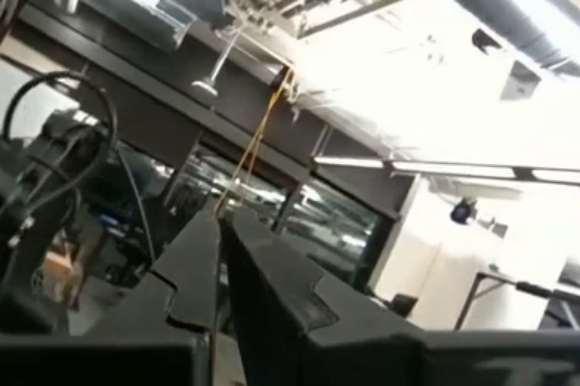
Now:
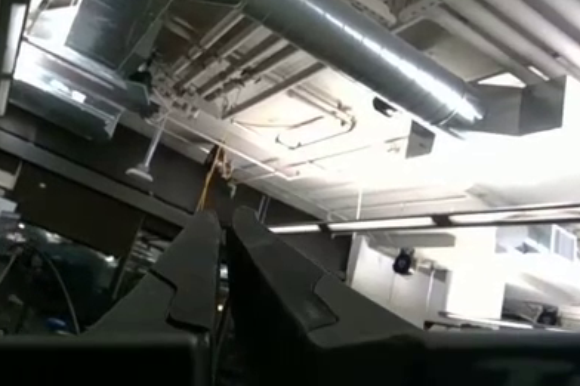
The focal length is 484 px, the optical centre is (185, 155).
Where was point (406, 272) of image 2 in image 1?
[463, 222]
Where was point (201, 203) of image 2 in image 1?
[263, 125]
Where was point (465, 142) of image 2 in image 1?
[574, 91]
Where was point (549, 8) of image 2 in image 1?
out of view
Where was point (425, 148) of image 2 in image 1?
[524, 94]
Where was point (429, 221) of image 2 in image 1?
[509, 172]
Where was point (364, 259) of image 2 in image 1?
[420, 203]
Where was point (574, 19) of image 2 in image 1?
out of view
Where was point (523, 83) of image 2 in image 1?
out of view
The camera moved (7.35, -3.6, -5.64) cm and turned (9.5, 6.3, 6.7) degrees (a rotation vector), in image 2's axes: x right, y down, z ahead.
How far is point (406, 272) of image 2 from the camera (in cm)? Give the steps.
In image 1: (463, 222)
Lens distortion: small
Without the rotation = (463, 222) rotated by (-9.5, -6.3, -6.7) degrees = (414, 270)
Disparity in x = 414 - 406 = 8 px, too small to triangulate
Depth ≈ 450.5 cm
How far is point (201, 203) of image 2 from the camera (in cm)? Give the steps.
In image 1: (263, 125)
Lens distortion: small
Without the rotation = (263, 125) rotated by (-9.5, -6.3, -6.7) degrees = (210, 200)
Disparity in x = 210 - 201 = 9 px, too small to triangulate
Depth ≈ 476.9 cm
